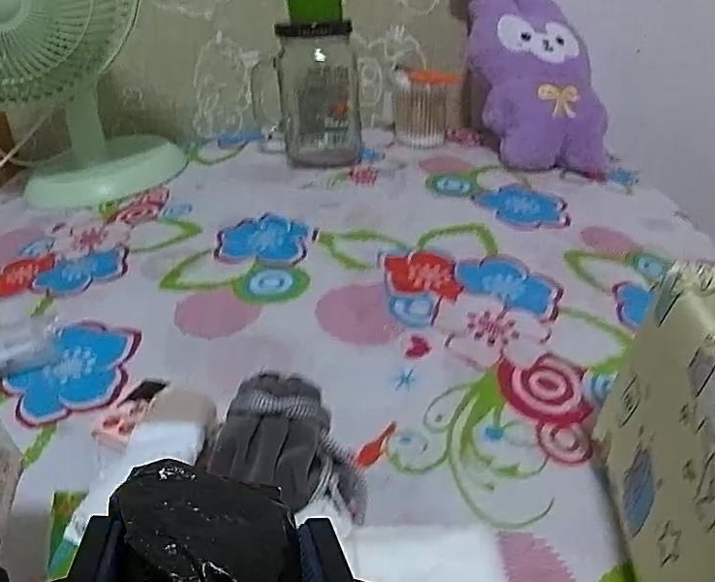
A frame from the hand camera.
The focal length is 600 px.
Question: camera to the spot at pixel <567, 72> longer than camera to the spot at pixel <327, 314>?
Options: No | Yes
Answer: Yes

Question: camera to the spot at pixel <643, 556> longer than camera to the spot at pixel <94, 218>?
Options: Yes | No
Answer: No

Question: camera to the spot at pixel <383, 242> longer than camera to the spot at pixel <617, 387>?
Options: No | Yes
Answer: Yes

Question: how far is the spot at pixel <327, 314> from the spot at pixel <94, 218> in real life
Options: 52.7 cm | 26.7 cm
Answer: 26.7 cm

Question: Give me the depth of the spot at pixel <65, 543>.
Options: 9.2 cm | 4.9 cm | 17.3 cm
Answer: 17.3 cm

